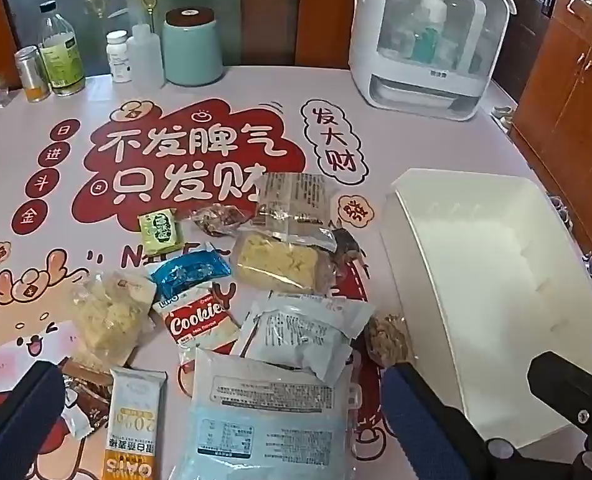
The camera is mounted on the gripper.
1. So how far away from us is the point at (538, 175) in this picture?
74.5 inches
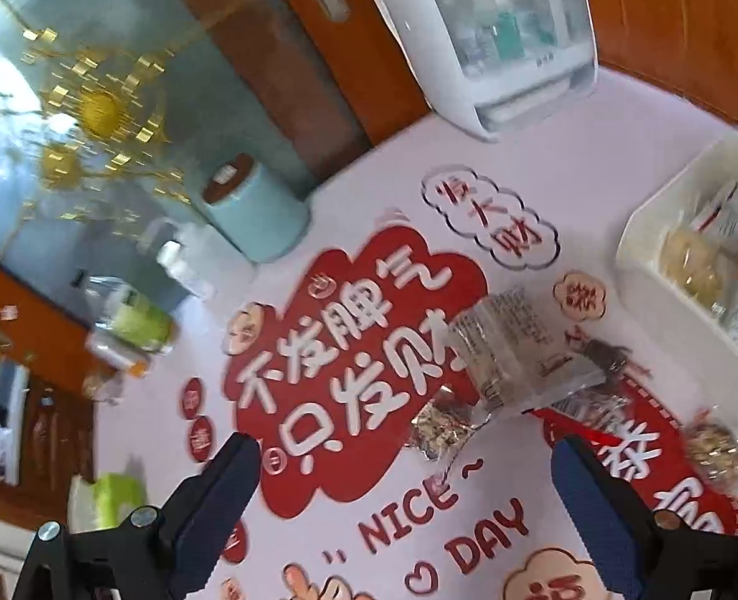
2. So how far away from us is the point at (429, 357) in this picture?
13.8 inches
